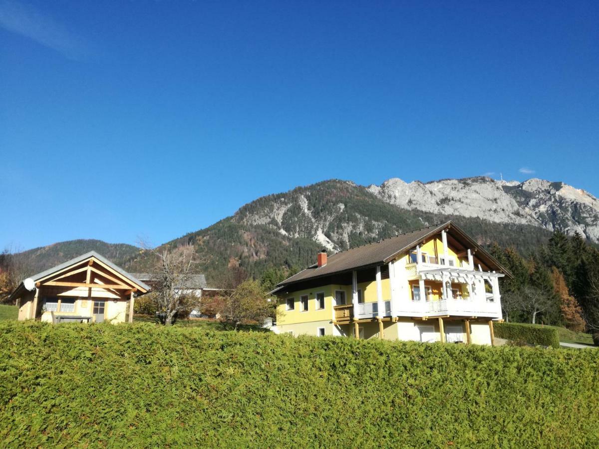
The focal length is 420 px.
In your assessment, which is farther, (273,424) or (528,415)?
(528,415)

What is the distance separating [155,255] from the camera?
129 ft

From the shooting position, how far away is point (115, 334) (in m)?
6.88

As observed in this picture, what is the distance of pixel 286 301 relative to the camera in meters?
36.8

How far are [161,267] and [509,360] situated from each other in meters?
28.0

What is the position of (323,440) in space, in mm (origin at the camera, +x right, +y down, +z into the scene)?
(457, 4160, 8047)

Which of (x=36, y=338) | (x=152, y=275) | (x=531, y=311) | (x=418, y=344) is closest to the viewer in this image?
(x=36, y=338)

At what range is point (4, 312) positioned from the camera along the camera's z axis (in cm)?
3288

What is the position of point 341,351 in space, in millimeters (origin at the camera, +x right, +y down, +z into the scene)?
(862, 2626, 8633)

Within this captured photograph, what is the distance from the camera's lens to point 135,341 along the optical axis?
6980 millimetres

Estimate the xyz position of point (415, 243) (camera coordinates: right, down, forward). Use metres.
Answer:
(7.98, 1.29, 28.72)

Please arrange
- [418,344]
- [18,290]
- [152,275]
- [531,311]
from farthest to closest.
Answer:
[531,311], [152,275], [18,290], [418,344]

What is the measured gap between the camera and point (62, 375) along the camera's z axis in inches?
247

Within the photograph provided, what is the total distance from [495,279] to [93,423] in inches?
1287

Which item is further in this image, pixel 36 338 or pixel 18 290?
pixel 18 290

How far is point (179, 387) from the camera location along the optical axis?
714 centimetres

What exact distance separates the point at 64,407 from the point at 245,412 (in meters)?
2.94

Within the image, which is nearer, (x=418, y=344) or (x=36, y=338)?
(x=36, y=338)

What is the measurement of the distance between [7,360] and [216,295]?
4271cm

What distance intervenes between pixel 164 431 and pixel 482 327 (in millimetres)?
32540

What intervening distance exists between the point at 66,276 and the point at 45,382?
13.8 meters

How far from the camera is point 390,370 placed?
898cm

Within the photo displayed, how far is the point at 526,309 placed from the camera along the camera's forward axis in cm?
5897
